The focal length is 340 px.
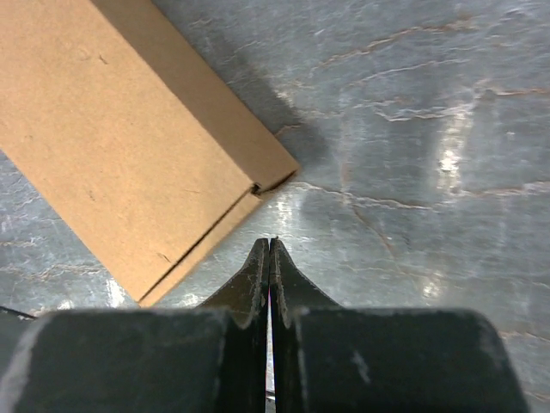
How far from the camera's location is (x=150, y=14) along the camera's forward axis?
15.4cm

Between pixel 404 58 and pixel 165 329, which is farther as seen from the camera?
pixel 404 58

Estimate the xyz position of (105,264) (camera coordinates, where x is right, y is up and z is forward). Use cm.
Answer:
(-8.0, -2.7, 15.8)

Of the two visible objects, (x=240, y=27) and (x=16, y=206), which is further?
(x=16, y=206)

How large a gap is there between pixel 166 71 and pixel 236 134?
35mm

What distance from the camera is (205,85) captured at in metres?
0.145

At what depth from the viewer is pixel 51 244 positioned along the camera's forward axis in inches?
10.02

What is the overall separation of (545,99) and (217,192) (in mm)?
126

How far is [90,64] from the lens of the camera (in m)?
0.127

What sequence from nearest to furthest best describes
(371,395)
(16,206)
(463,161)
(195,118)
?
(371,395) < (195,118) < (463,161) < (16,206)

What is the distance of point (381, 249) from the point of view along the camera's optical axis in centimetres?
16.3

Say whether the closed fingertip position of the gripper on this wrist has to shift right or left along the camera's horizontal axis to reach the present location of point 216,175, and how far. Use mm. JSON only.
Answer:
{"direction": "left", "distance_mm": 18}

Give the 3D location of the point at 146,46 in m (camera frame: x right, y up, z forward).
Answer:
(-0.048, 0.061, 0.127)

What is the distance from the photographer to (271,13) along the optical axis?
0.487 ft

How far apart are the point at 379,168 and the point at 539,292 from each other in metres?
0.087

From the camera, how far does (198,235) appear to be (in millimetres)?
132

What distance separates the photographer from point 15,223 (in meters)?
0.263

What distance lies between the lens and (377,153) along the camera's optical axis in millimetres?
151

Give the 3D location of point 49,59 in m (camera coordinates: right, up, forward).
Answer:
(-0.090, 0.059, 0.133)

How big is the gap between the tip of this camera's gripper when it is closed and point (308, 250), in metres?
0.036

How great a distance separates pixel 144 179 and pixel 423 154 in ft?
0.384

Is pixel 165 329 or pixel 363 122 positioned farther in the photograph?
pixel 363 122

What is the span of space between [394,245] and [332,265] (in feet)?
0.110

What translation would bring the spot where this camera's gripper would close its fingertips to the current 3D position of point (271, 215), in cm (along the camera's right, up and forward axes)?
(0.1, 1.4, 3.0)

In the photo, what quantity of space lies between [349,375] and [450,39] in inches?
5.54

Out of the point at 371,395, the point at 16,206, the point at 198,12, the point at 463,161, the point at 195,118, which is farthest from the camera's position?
the point at 16,206

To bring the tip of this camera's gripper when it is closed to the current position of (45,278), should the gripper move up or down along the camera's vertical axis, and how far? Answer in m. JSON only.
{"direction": "down", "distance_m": 0.040}
